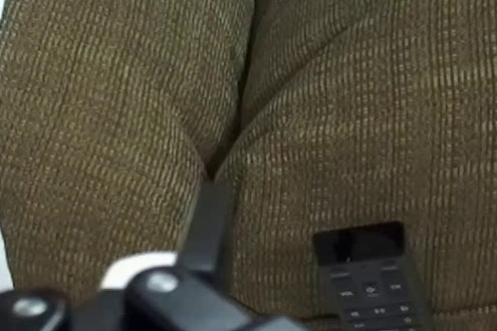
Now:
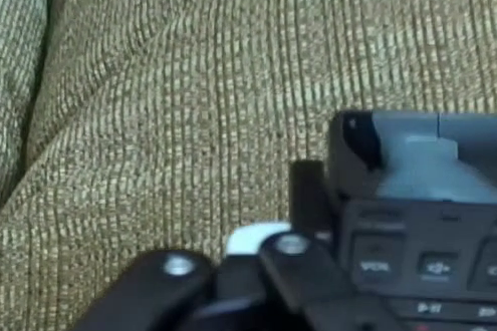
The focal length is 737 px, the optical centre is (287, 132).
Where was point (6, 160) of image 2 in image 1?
[230, 109]
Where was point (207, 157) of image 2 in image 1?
[384, 116]
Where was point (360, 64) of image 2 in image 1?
[493, 59]
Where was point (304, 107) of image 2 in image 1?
[452, 86]
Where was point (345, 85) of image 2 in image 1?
[482, 73]
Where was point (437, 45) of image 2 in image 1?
out of view
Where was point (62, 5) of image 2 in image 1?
out of view
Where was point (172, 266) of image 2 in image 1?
on the gripper
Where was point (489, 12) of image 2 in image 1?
out of view
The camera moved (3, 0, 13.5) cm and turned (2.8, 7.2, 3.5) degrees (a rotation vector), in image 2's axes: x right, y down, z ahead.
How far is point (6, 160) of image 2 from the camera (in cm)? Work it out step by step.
In image 1: (230, 109)
Lens distortion: small
Corrected for the turn = (230, 109) rotated by (-2.8, -7.2, -3.5) degrees = (135, 151)
Disparity in x = 135 - 6 = 129 px
Pixels from centre = 135 - 287 = -152 px
Depth = (focal length * move right - pixels from centre * move ahead) / disparity = (737 * 3 - (-152) * 13.5) / 129 = (2211 - (-2052)) / 129 = 4263 / 129 = 33.0 cm
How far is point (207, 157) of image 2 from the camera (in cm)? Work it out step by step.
In image 1: (384, 116)
Lens distortion: small
Corrected for the turn = (384, 116) rotated by (-2.8, -7.2, -3.5) degrees = (291, 149)
Disparity in x = 291 - 207 = 84 px
Pixels from centre = 291 - 287 = 4 px
Depth = (focal length * move right - pixels from centre * move ahead) / disparity = (737 * 3 - 4 * 13.5) / 84 = (2211 - 54) / 84 = 2157 / 84 = 25.7 cm
